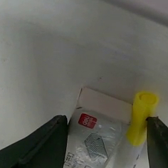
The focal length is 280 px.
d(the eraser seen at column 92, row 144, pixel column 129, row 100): 0.03 meters
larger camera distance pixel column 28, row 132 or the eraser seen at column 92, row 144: pixel column 28, row 132
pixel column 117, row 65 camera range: 0.14 meters
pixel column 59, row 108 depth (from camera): 0.16 meters
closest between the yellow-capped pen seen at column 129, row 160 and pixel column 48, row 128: pixel column 48, row 128
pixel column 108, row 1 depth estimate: 0.12 meters
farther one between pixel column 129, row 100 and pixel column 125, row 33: pixel column 129, row 100
